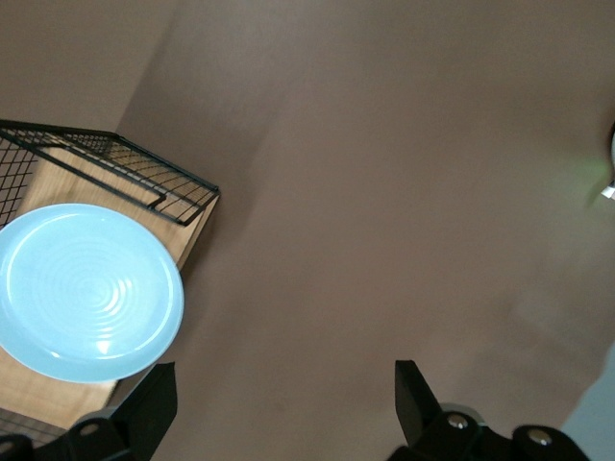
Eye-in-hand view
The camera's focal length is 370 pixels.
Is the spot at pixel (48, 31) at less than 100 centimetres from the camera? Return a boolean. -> True
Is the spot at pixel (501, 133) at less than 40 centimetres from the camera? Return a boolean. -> False
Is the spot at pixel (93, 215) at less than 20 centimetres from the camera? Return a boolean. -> False
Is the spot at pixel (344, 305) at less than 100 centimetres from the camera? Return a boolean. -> True
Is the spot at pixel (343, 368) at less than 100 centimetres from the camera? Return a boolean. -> True
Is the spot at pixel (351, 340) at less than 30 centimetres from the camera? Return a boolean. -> False
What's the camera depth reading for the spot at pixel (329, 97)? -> 51.0 centimetres
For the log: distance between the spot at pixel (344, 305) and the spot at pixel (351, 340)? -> 6.3 centimetres
